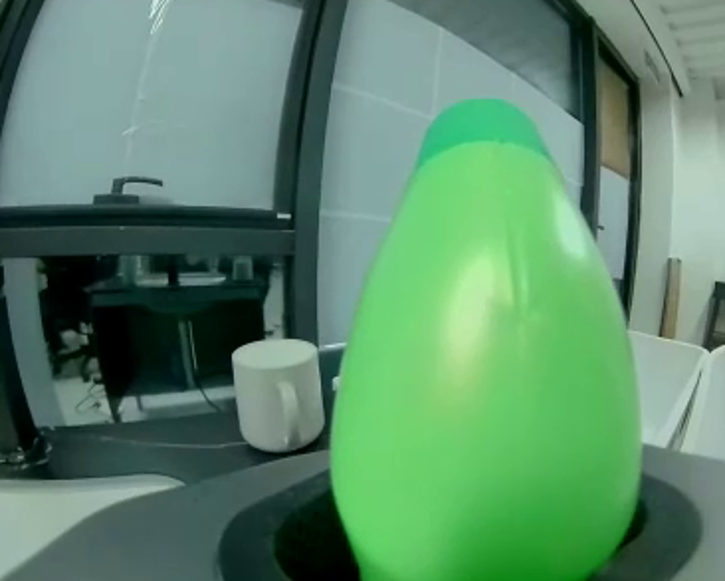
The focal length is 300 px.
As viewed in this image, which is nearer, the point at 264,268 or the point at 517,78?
the point at 264,268

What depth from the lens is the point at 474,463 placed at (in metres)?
0.052

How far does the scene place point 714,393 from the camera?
1.604 ft

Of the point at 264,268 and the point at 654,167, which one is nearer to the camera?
the point at 264,268

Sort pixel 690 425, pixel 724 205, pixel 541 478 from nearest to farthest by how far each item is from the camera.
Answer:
pixel 541 478
pixel 690 425
pixel 724 205

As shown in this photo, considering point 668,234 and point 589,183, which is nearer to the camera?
point 589,183

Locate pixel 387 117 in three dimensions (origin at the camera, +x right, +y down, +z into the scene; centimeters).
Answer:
(5.6, -56.4, 90.7)

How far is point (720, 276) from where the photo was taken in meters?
1.465

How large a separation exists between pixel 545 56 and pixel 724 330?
2917 mm

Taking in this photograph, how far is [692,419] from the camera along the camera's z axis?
434mm

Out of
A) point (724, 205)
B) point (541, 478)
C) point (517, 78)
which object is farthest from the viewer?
point (724, 205)

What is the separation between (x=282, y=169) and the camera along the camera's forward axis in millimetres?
783

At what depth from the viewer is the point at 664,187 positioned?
1505 mm

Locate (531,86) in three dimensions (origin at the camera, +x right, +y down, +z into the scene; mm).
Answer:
(773, -1038, 1137)

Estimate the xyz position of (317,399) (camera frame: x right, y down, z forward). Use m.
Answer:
(-0.048, 0.109, 0.303)

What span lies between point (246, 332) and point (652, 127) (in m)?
3.105

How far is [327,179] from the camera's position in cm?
87.8

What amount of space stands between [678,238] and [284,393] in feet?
9.988

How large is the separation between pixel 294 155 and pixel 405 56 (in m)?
0.559

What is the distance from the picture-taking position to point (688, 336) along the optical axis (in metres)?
1.729

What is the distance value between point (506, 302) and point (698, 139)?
3.595 m

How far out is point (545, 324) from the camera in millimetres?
49

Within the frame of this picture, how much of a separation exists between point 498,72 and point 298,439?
4.877ft
